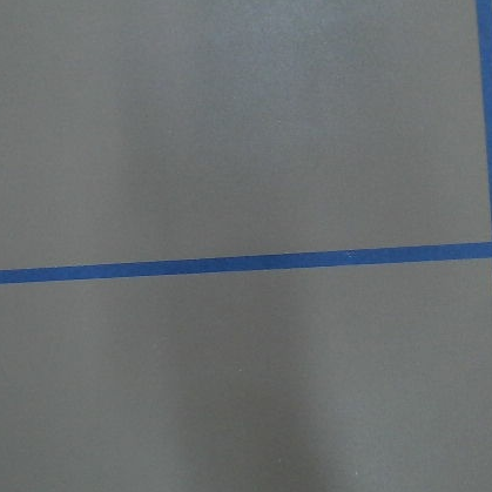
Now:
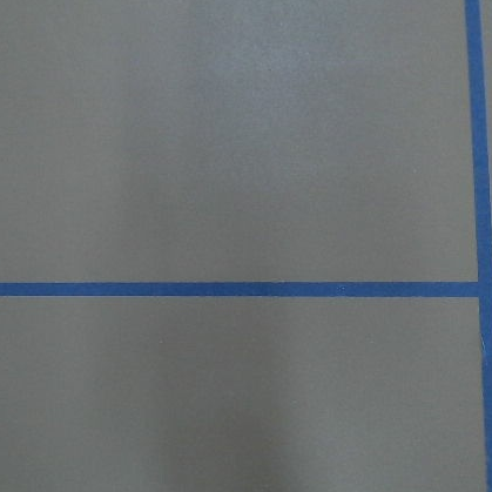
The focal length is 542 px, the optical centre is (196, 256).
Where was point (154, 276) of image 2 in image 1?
[155, 255]
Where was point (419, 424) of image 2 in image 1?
[436, 391]
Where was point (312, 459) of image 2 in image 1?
[327, 432]
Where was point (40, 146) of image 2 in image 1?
[30, 127]
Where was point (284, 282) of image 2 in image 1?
[290, 253]
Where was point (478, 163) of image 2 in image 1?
[489, 116]
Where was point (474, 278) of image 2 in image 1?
[489, 238]
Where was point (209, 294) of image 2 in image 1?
[213, 270]
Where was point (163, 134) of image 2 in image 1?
[156, 106]
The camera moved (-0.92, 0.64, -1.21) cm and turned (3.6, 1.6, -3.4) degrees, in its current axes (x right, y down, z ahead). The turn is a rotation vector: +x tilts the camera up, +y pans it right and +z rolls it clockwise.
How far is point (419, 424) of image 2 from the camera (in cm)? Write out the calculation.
In image 1: (436, 391)
Lens distortion: small
Corrected for the turn = (436, 391) rotated by (-3.6, -1.6, 3.4) degrees = (413, 440)
Parallax in y = 440 - 424 = 16 px
Pixels from centre = 440 - 256 = 184 px
Depth = (focal length * move down - pixels from centre * move ahead) / parallax = (542 * 0.64 - 184 * (-1.21)) / 16 = (346.88 - (-222.64)) / 16 = 569.52 / 16 = 35.6 cm
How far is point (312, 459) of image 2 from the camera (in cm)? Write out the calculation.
In image 1: (327, 432)
Lens distortion: small
Corrected for the turn = (327, 432) rotated by (-3.6, -1.6, 3.4) degrees = (302, 476)
Parallax in y = 476 - 459 = 17 px
Pixels from centre = 476 - 256 = 220 px
Depth = (focal length * move down - pixels from centre * move ahead) / parallax = (542 * 0.64 - 220 * (-1.21)) / 17 = (346.88 - (-266.2)) / 17 = 613.08 / 17 = 36.1 cm
